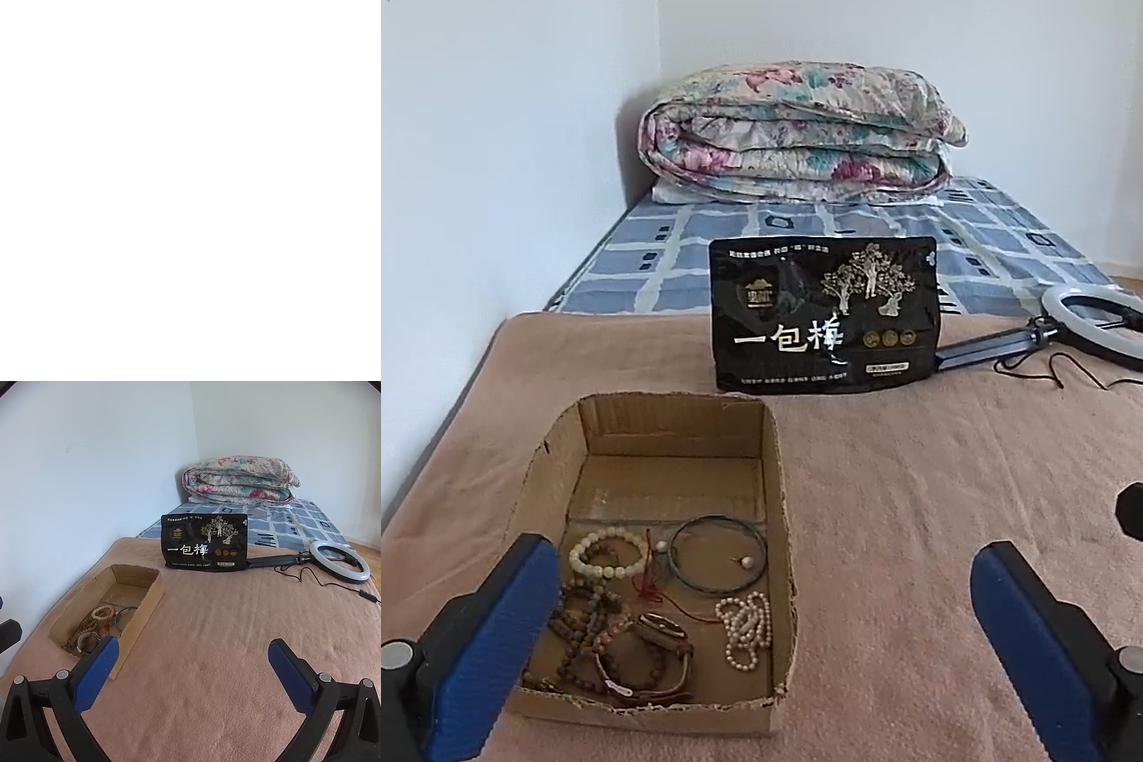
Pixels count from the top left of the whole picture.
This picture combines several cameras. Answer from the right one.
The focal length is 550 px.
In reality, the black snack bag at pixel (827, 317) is 0.15 metres wide.
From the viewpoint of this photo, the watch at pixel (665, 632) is 0.30 metres away.
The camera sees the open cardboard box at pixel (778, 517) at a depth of 0.35 metres.
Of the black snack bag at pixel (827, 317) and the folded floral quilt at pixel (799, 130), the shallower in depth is the black snack bag.
